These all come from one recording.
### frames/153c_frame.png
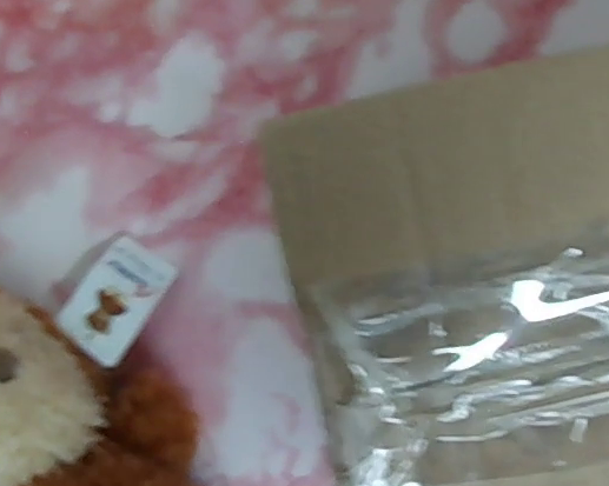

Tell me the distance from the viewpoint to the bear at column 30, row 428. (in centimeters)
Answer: Approximately 25.9 cm.
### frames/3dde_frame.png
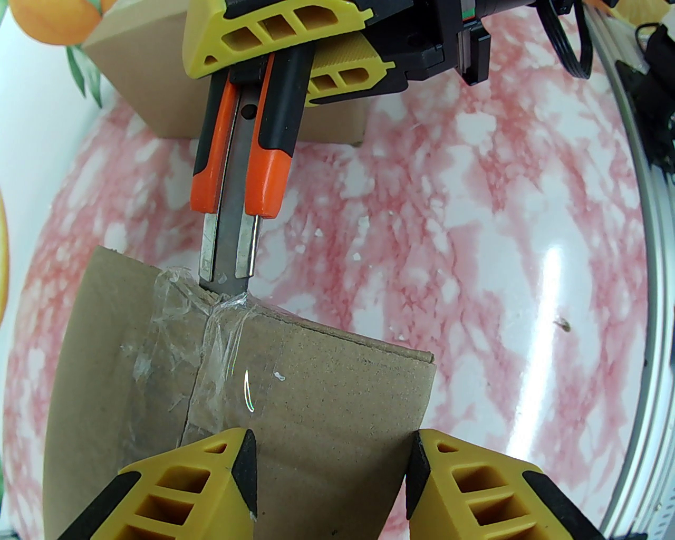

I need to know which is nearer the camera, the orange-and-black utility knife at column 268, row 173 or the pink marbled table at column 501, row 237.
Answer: The orange-and-black utility knife.
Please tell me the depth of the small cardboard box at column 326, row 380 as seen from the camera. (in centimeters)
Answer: Approximately 9.1 cm.
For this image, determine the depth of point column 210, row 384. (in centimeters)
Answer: Approximately 9.6 cm.
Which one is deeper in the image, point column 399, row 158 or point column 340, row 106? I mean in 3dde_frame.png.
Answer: Point column 399, row 158.
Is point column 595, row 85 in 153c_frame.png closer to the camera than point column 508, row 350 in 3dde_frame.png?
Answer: Yep.
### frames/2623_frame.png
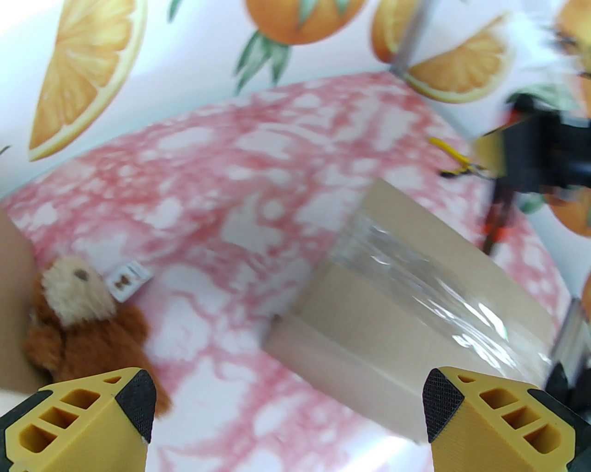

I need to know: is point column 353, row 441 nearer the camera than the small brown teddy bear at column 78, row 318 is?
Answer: Nope.
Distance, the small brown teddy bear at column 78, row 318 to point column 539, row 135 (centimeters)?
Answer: Approximately 38.6 cm.
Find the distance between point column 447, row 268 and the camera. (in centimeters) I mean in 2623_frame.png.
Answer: Approximately 20.6 cm.
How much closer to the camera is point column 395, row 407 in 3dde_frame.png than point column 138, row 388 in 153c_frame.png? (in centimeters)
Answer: 23.2 cm.
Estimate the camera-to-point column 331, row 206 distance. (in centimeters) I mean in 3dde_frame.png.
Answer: Approximately 29.1 cm.
